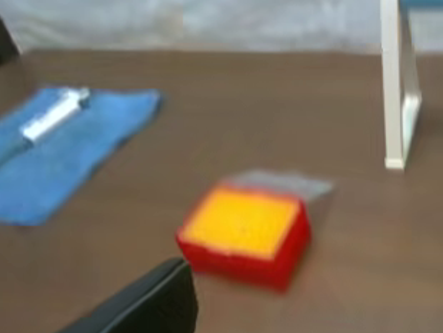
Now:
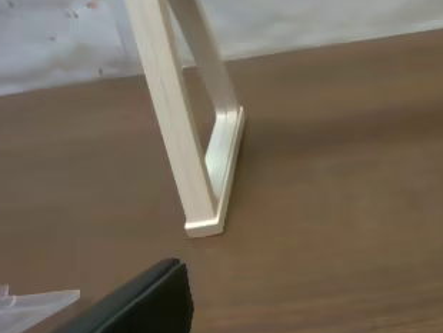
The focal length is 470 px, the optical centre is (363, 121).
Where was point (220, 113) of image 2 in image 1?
[408, 97]
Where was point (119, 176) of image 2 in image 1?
[346, 125]
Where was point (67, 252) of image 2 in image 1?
[323, 163]
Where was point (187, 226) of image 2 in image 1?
[386, 164]
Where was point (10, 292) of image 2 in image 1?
[298, 176]
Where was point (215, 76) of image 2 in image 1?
[410, 77]
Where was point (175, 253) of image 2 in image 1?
[378, 177]
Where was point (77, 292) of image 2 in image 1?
[331, 184]
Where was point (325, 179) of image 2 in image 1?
out of view
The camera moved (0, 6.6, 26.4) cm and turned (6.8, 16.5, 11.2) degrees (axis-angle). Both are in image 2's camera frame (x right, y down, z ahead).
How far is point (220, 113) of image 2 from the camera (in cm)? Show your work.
In image 1: (408, 97)
Lens distortion: small
Corrected for the turn = (408, 97) rotated by (-6.8, -16.5, -11.2) degrees = (272, 158)
Disparity in x = 272 − 220 = 52 px
Pixels from centre = 272 − 363 = -91 px
Depth = (focal length × move right − pixels from centre × move ahead) / disparity = (470 × 0 − (-91) × 26.4) / 52 = (0 − (-2402.4)) / 52 = 2402.4 / 52 = 46.2 cm
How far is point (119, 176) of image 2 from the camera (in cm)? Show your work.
In image 1: (346, 125)
Lens distortion: small
Corrected for the turn = (346, 125) rotated by (-6.8, -16.5, -11.2) degrees = (212, 200)
Disparity in x = 212 − 119 = 93 px
Pixels from centre = 212 − 363 = -151 px
Depth = (focal length × move right − pixels from centre × move ahead) / disparity = (470 × 0 − (-151) × 26.4) / 93 = (0 − (-3986.4)) / 93 = 3986.4 / 93 = 42.9 cm
